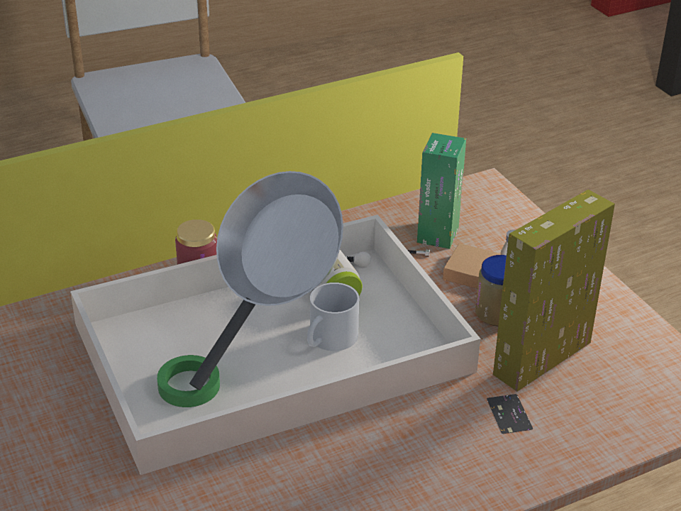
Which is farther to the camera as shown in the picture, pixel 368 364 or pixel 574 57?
pixel 574 57

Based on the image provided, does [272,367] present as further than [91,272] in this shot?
No

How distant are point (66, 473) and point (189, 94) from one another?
5.866ft

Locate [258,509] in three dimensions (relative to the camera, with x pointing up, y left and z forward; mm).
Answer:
(-385, 124, 1862)

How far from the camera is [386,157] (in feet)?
8.906

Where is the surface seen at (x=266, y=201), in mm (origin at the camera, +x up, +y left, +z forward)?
(95, 130, 2150)

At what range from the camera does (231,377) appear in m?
2.096

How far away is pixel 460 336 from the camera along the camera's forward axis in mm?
2124

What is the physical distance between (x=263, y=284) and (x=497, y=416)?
45.3cm

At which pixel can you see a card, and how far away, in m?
(509, 414), 2.034 m

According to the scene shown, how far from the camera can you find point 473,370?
2113 millimetres

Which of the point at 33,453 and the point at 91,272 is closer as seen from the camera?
the point at 33,453

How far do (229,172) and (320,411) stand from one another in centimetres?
70.8

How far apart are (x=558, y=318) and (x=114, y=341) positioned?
0.773 meters

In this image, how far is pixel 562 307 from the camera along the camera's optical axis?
2.048 metres

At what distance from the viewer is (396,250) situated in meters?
2.293

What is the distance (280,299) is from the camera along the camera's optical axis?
2061 mm

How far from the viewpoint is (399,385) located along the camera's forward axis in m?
2.053
